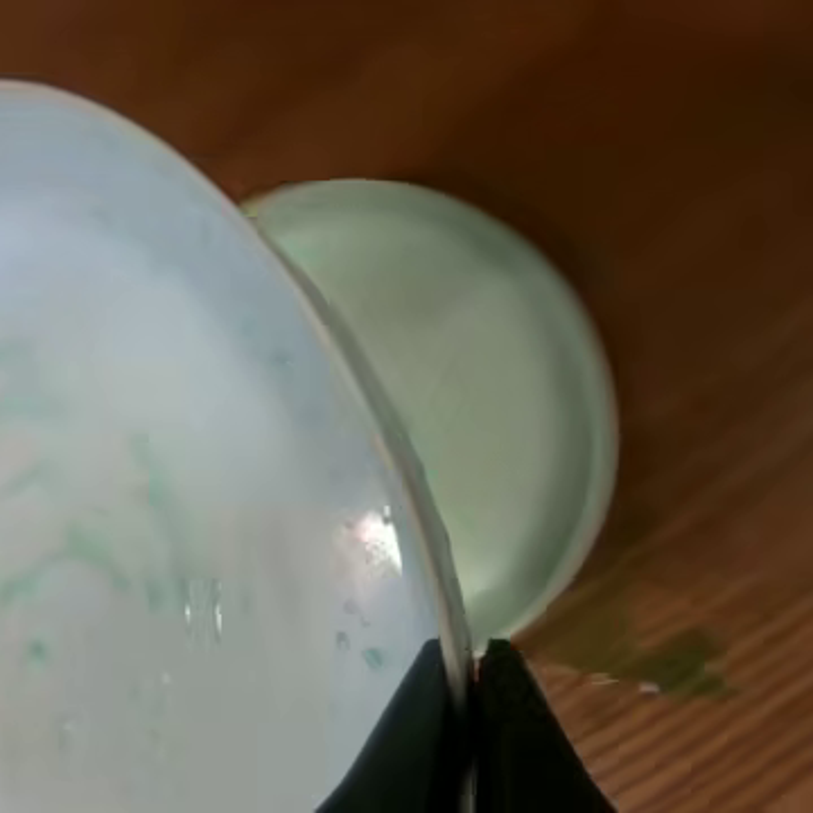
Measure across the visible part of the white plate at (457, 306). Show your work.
Actual span ≈ 16.8 cm
Edges: (373, 182), (577, 567)
Apparent span = √((577 - 373)² + (567 - 182)²) = 436 px
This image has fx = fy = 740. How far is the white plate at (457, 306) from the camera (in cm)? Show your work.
Distance from the camera = focal length · actual span / apparent span = 740 · 16.8 / 436 = 28.5 cm
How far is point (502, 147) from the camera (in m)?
0.28
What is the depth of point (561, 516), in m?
0.28
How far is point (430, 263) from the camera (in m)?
0.28
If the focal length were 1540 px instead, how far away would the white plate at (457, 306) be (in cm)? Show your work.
Distance from the camera = focal length · actual span / apparent span = 1540 · 16.8 / 436 = 59.3 cm
